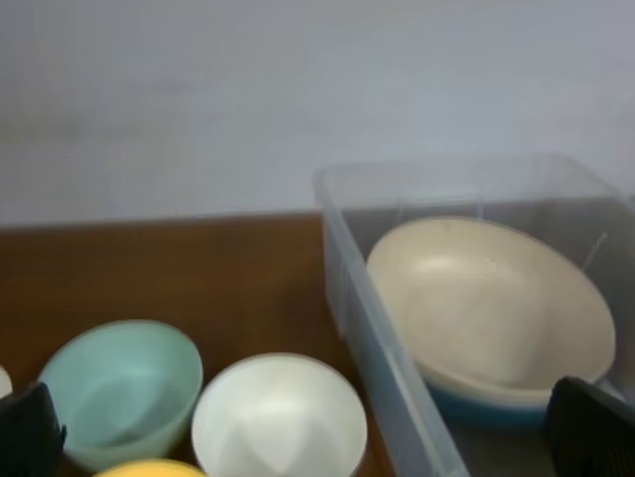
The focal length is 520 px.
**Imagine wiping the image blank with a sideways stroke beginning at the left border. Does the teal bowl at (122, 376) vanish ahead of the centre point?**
yes

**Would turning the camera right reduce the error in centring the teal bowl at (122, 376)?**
no

